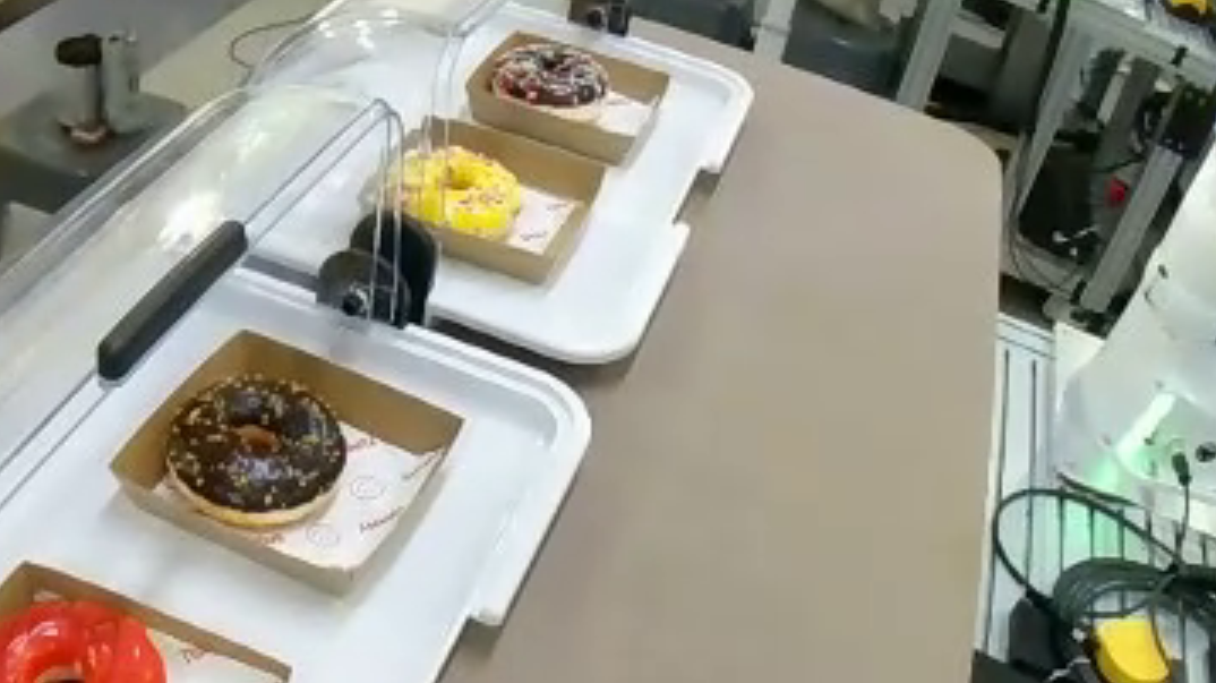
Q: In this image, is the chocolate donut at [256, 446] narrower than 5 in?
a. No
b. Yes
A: b
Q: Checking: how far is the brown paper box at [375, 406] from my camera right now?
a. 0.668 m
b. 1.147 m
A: a
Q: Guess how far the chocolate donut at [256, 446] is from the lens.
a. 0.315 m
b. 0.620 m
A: b
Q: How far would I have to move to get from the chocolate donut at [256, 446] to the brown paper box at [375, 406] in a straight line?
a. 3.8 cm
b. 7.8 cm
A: b
